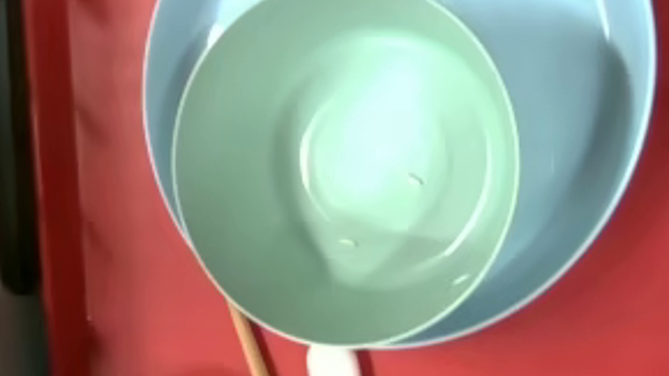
Estimate how far from the lens point x=222, y=254 is.
0.271 m
hey which is further back, point x=171, y=305 or point x=630, y=271
Point x=171, y=305
Which is closer to the camera if you compare point x=605, y=289 and point x=194, y=298?
Point x=605, y=289
camera to point x=153, y=287 distance pls
0.340 m
how far apart point x=605, y=289 and point x=171, y=305
0.180 m
Less than 0.2 m from the camera: is that where point x=144, y=328 is?
No
